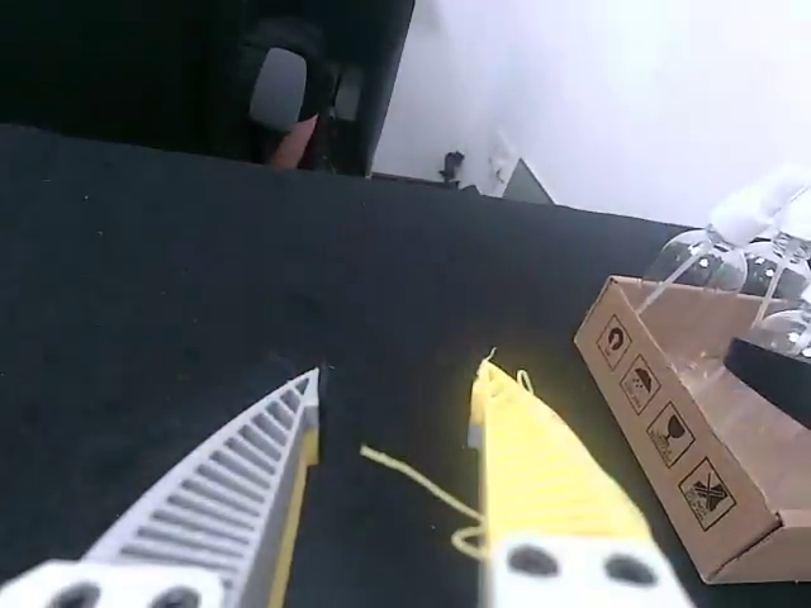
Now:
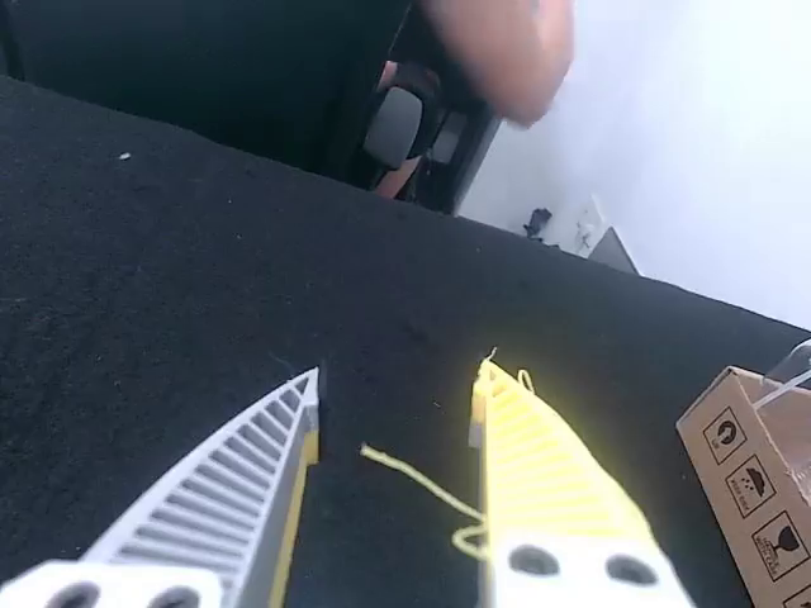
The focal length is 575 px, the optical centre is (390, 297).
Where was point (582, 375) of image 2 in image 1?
[482, 310]
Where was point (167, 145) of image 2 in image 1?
[19, 148]
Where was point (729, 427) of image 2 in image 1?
[617, 333]
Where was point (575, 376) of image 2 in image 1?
[476, 312]
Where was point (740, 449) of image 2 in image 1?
[628, 351]
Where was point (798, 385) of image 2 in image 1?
[674, 281]
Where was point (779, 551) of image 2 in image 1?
[670, 439]
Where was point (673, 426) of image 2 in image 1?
[572, 342]
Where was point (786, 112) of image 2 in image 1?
[661, 19]
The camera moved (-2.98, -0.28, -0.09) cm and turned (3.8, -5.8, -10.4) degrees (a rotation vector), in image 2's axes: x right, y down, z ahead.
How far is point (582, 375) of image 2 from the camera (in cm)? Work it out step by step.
Match in image 1: (482, 310)
Lens distortion: small
Without the rotation = (482, 310) rotated by (-3.8, 5.8, 10.4) degrees = (536, 371)
Parallax in x = 536 - 582 = -46 px
Pixels from centre = 536 - 390 = 146 px
Depth = (focal length * move right - pixels from centre * move ahead) / parallax = (575 * (-2.98) - 146 * (-0.09)) / (-46) = (-1713.5 - (-13.14)) / (-46) = -1700.36 / (-46) = 37.0 cm
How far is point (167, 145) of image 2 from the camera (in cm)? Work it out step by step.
Match in image 1: (19, 148)
Lens distortion: small
Without the rotation = (19, 148) rotated by (-3.8, 5.8, 10.4) degrees = (128, 140)
Parallax in x = 128 - 167 = -39 px
Pixels from centre = 128 - 390 = -262 px
Depth = (focal length * move right - pixels from centre * move ahead) / parallax = (575 * (-2.98) - (-262) * (-0.09)) / (-39) = (-1713.5 - 23.58) / (-39) = -1737.08 / (-39) = 44.5 cm
